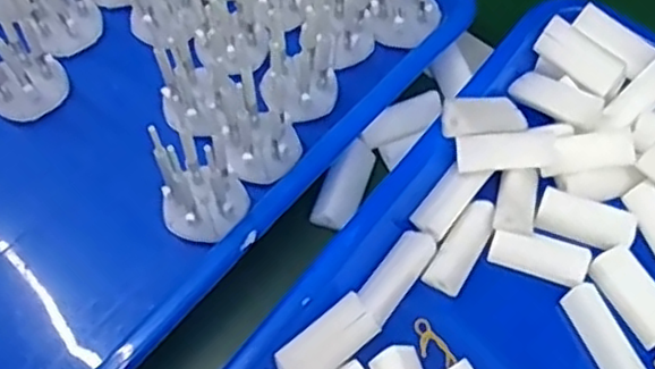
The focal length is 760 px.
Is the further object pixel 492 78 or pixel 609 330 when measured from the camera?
pixel 492 78

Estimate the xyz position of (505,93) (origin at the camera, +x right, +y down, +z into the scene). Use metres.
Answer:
(0.092, -0.047, 0.385)

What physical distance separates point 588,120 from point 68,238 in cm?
26.1

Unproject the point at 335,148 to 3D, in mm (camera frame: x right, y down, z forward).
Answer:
(4, -17, 362)

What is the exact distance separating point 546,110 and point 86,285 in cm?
24.1

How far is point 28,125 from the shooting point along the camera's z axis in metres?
0.395

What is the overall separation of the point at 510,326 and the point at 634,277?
61 mm

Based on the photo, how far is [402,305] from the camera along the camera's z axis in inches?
13.52

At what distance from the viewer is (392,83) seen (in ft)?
1.246

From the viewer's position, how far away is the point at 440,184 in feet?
1.189

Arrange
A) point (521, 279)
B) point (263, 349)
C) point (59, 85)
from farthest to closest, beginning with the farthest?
1. point (59, 85)
2. point (521, 279)
3. point (263, 349)

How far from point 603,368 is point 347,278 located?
0.121 m

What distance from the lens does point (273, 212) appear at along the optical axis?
1.126ft

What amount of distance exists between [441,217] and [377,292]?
0.162ft

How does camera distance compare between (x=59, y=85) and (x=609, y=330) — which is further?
(x=59, y=85)

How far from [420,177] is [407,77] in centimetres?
5.8

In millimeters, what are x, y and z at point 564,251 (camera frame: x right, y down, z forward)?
(110, 31, 343)

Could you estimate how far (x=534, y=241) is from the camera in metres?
0.344

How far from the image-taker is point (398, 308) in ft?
1.122

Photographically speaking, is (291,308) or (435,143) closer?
(291,308)

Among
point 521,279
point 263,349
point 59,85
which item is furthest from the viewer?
point 59,85

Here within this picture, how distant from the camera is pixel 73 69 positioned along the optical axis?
411 millimetres

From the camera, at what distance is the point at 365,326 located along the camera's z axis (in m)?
0.329
